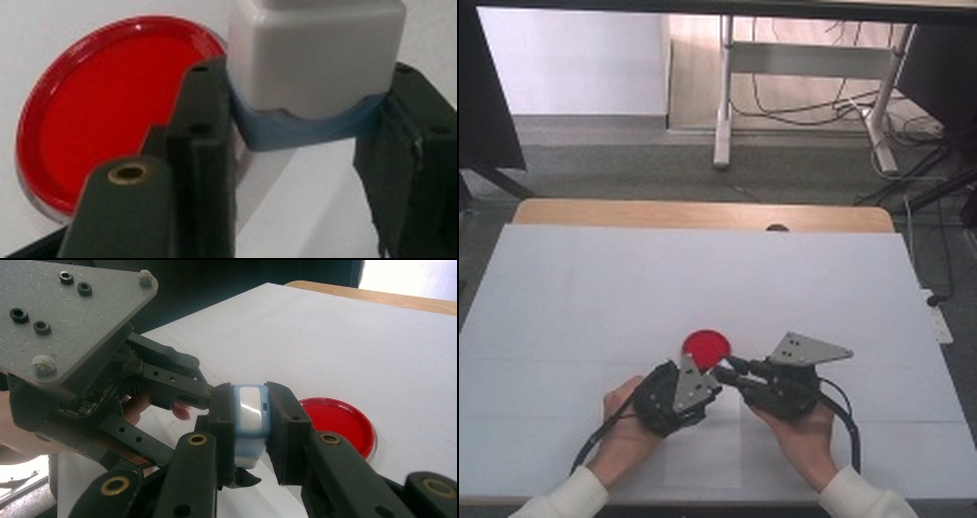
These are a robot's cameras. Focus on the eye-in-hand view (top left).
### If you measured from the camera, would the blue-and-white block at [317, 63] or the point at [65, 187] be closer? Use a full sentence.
Between the blue-and-white block at [317, 63] and the point at [65, 187], the one that comes first in depth is the blue-and-white block at [317, 63].

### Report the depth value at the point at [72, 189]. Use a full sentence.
From where the picture was taken, the point at [72, 189] is about 15.6 cm away.

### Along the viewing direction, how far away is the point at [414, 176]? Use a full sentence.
Looking through the camera, the point at [414, 176] is about 8.1 cm away.

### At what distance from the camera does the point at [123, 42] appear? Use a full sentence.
The camera is separated from the point at [123, 42] by 18.3 cm.

